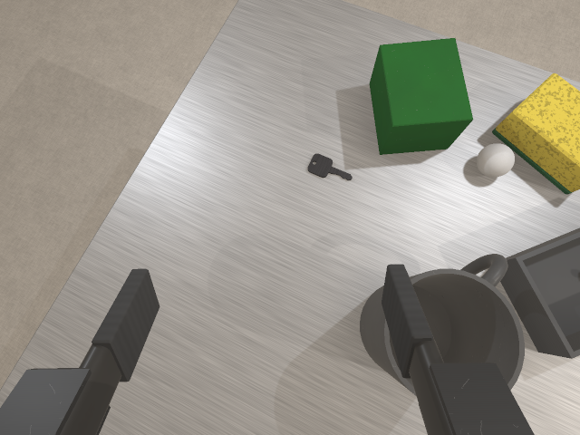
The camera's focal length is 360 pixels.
Find the distance between the box at pixel (419, 96) and the camera. 30.7 cm from the camera.
Tell me whether the spot at pixel (152, 54) is closer to the camera than the ball at pixel (495, 159). No
which is deeper the spot at pixel (379, 3) or the key at pixel (325, 168) The spot at pixel (379, 3), by depth.
Tell me the distance from the viewpoint to the spot at pixel (117, 69). The camera is 119.1 cm from the spot at pixel (117, 69).
Does the spot at pixel (19, 321) lie farther from the camera than the spot at pixel (553, 342)? Yes
Judging from the image, how far is the box at pixel (419, 96) from the ball at pixel (495, 159)? Somewhere around 9.1 cm.
Find the distance between the mug at pixel (455, 320) and the camera. It's about 30.1 cm away.
